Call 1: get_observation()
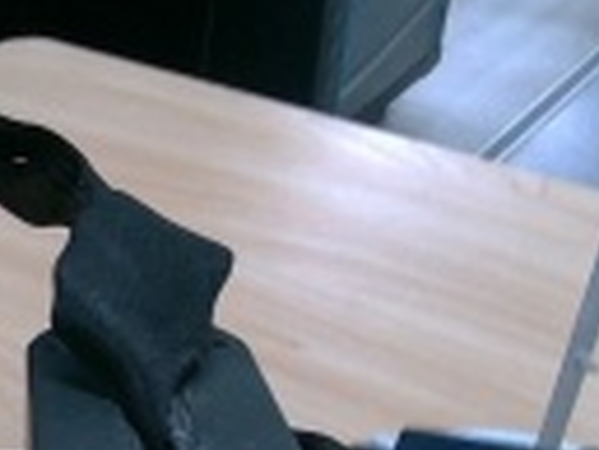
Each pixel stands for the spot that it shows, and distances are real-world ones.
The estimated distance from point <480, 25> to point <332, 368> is 87.7 inches.
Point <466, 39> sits 96.3 inches from the camera.
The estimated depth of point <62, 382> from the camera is 3.6 inches.
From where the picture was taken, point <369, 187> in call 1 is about 19.8 inches away.
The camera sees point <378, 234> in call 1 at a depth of 18.4 inches.
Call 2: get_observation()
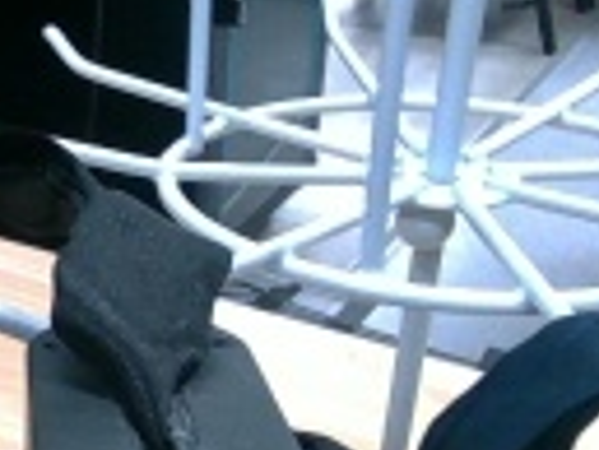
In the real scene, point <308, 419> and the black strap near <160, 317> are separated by 14.7 inches, point to point.
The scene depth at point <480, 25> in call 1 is 99.3 inches.
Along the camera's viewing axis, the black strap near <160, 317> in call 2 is 3.8 inches out.
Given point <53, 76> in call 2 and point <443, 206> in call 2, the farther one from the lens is point <53, 76> in call 2.
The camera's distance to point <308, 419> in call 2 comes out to 18.2 inches.
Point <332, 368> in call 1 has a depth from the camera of 15.1 inches.
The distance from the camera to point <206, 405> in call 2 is 3.5 inches.
